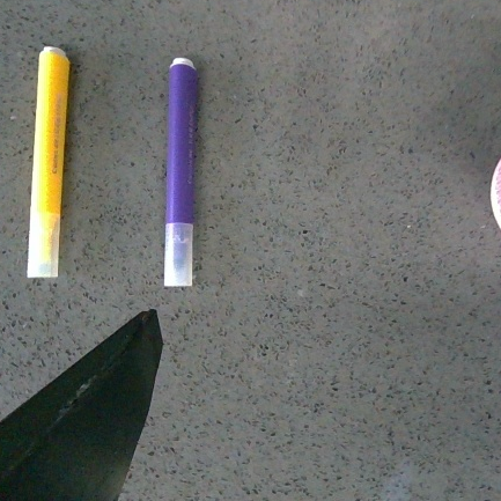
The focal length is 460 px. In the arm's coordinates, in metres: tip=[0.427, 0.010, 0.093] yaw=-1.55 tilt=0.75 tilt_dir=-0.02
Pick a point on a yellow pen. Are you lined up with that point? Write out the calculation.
Yellow pen: at (52, 60)
Going straight down, the gripper lands at: (297, 333)
Gap right in the picture ≈ -0.144 m
Gap up in the picture ≈ 0.149 m
Picture right, in the arm's axes = (cos(yaw), sin(yaw)) = (cos(-1.55), sin(-1.55)) = (0.021, -1.000)
Picture up, in the arm's axes = (-sin(yaw), cos(yaw)) = (1.000, 0.021)
Move = gap right × picture right + gap up × picture up = -0.144 × (0.021, -1.000) + 0.149 × (1.000, 0.021) = (0.146, 0.147) m
New position = tip + move = (0.427, 0.010) + (0.146, 0.147) = (0.573, 0.157) m
Distance to move = √(0.146² + 0.147²) = 0.207 m
Lined up (within 0.02 m)? 0.207 ≥ 0.02, so no
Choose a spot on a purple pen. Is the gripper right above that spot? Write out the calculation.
Purple pen: at (184, 78)
Going straight down, the gripper lands at: (297, 333)
Gap right in the picture ≈ -0.069 m
Gap up in the picture ≈ 0.142 m
Picture right, in the arm's axes = (cos(yaw), sin(yaw)) = (cos(-1.55), sin(-1.55)) = (0.021, -1.000)
Picture up, in the arm's axes = (-sin(yaw), cos(yaw)) = (1.000, 0.021)
Move = gap right × picture right + gap up × picture up = -0.069 × (0.021, -1.000) + 0.142 × (1.000, 0.021) = (0.141, 0.072) m
New position = tip + move = (0.427, 0.010) + (0.141, 0.072) = (0.568, 0.082) m
Distance to move = √(0.141² + 0.072²) = 0.158 m
Lined up (within 0.02 m)? 0.158 ≥ 0.02, so no
